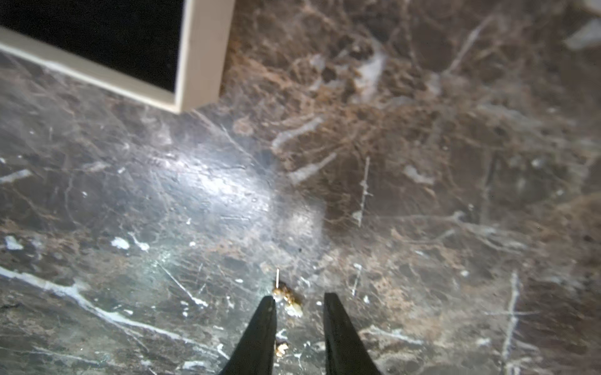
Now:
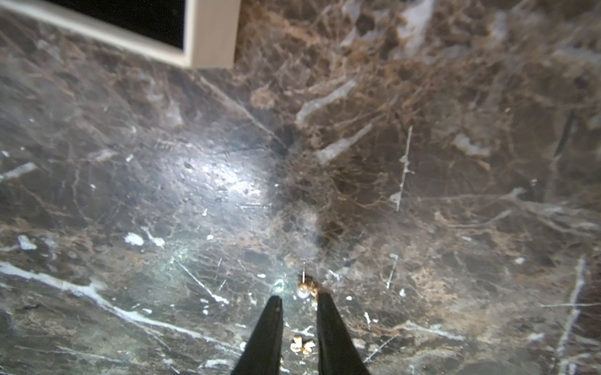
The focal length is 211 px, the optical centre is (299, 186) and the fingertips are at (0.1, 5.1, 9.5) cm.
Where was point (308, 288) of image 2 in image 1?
[281, 294]
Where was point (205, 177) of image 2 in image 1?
[190, 190]
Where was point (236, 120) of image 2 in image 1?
[219, 143]
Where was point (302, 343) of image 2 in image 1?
[276, 346]
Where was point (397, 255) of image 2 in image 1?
[360, 265]
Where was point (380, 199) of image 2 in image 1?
[344, 216]
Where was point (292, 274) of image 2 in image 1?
[267, 280]
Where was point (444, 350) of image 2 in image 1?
[405, 354]
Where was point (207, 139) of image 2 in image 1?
[193, 157]
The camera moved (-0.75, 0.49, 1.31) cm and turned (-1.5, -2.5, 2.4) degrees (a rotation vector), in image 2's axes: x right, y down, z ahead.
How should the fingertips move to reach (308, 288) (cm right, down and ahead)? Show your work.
In image 1: (281, 294)
Lens distortion: small
Corrected for the turn = (281, 294) rotated by (1.5, 2.5, -2.4) degrees = (295, 287)
Shift in x = 295 − 308 = -13 px
Pixels from centre = 295 − 299 = -4 px
Depth = (focal length × move right − pixels from centre × move ahead) / shift = (211 × (-0.75) − (-4) × 1.31) / (-13) = (-158.25 − (-5.24)) / (-13) = -153.01 / (-13) = 11.8 cm
Right of the camera ≈ 0.5 cm
Down from the camera ≈ 5.4 cm
From the fingertips = (right, down, depth) − fingertips = (0.5, 5.4, 11.8) − (0.1, 5.1, 9.5) = (0.4, 0.3, 2.3) cm
Between the fingers? no
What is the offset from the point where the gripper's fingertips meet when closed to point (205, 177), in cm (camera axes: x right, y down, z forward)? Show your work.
In image 1: (190, 190)
Lens distortion: small, but non-square pixels can throw off triangulation
Depth ≈ 9.1 cm
Right of the camera = (x − centre x) × depth / focal length = (205 − 299) × 9.1 / 211 = -4.1 cm
Down from the camera = (y − centre y) × depth / focal length = (177 − 186) × 9.1 / 211 = -0.4 cm
From the fingertips = (right, down, depth) − fingertips = (-4.1, -0.4, 9.1) − (0.1, 5.1, 9.5) = (-4.2, -5.5, -0.4) cm
Between the fingers? no
